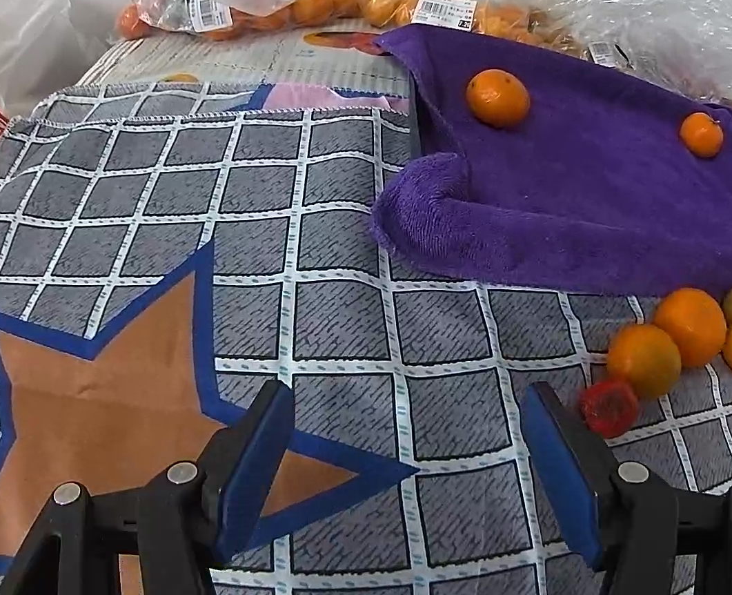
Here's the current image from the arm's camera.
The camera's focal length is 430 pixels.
Does the gap between the lens and the spot at (359, 114) exceed 18 inches? (yes/no) No.
Is it the spot at (274, 587) or the spot at (727, 210) that's closer to the camera? Answer in a sentence. Weighing the spot at (274, 587) against the spot at (727, 210) for camera distance, the nearer is the spot at (274, 587).
From the camera's point of view, which is nearer: the spot at (321, 502) or the spot at (486, 10)? Answer in a sentence. In the comparison between the spot at (321, 502) and the spot at (486, 10), the closer to the camera is the spot at (321, 502).
What is the distance between the spot at (274, 587) and the spot at (727, 210), measured point to point? (in inches) Answer in a sentence. The straight-line distance between the spot at (274, 587) and the spot at (727, 210) is 14.4 inches.
is the spot at (348, 477) nearer to camera compared to the spot at (501, 213)
(yes/no) Yes.
What is the true 3D distance from the spot at (359, 114) to the spot at (348, 477)? (in inches) Answer in a sentence. The spot at (359, 114) and the spot at (348, 477) are 8.0 inches apart.
Determine the distance from the spot at (501, 213) to the spot at (486, 10). (in inches) Answer in a sentence. distance from the spot at (501, 213) to the spot at (486, 10) is roughly 10.8 inches
